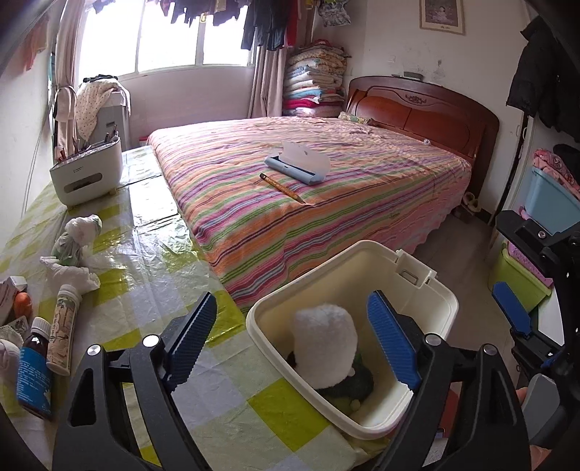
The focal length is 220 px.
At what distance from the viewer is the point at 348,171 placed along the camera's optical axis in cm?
56.0

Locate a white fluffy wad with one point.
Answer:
(324, 348)

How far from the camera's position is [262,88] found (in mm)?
2351

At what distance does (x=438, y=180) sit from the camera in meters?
0.784

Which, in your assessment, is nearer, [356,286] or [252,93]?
[356,286]

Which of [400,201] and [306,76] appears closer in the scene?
[400,201]

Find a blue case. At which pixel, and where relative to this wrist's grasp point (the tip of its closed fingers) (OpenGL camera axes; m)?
(294, 169), offset (0.007, 0.183, -0.338)

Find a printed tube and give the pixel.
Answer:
(65, 330)

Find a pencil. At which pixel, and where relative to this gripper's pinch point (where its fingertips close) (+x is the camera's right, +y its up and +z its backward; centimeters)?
(281,187), offset (-1.8, 13.3, -29.4)

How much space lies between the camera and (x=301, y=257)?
1.277 ft

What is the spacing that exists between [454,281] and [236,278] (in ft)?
3.826

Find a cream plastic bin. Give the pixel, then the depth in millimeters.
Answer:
(447, 301), 229 millimeters

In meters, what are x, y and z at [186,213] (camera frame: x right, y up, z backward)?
(-0.197, 0.046, -0.390)

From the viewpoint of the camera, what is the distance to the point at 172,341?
0.071m

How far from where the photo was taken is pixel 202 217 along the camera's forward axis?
1.179ft

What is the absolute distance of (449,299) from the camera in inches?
8.94

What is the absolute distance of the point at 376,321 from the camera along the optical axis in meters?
0.099

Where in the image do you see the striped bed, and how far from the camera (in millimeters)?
(326, 188), 448 millimeters

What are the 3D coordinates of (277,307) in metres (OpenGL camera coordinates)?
(-0.014, -0.071, -0.220)

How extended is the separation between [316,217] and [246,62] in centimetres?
297.9

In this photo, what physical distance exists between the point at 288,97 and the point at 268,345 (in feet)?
9.706

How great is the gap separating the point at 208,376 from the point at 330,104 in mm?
2748

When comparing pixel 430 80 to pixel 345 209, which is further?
pixel 430 80
